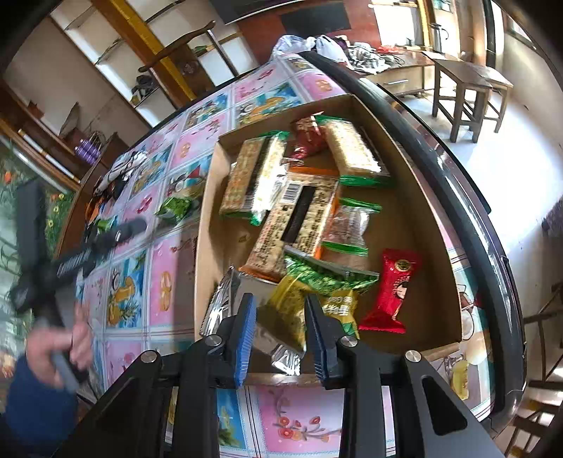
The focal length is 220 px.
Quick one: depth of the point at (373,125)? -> Approximately 19.9 centimeters
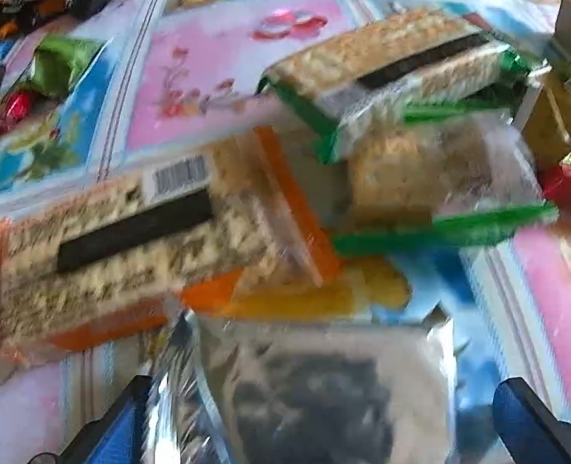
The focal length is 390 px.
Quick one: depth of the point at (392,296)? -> Approximately 12.3 centimeters
